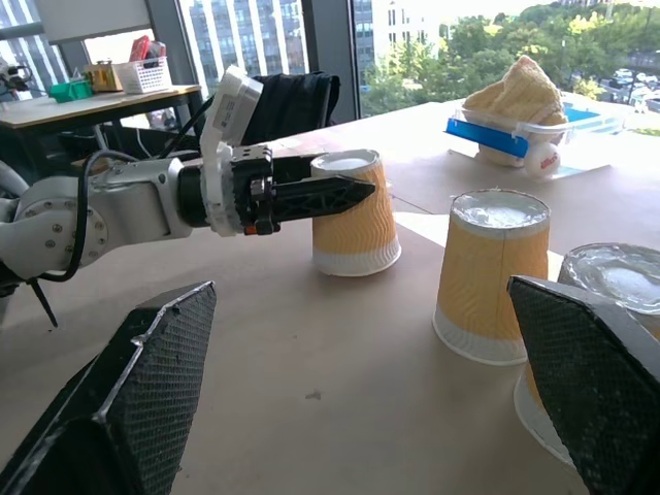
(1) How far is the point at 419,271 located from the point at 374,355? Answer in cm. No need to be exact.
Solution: 10
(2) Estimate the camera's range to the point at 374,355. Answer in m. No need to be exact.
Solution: 0.26
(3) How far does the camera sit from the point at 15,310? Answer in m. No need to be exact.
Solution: 0.35
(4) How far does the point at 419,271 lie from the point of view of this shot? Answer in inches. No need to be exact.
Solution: 13
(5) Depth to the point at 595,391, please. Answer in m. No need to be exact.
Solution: 0.07
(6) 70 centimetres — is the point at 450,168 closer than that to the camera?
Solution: yes
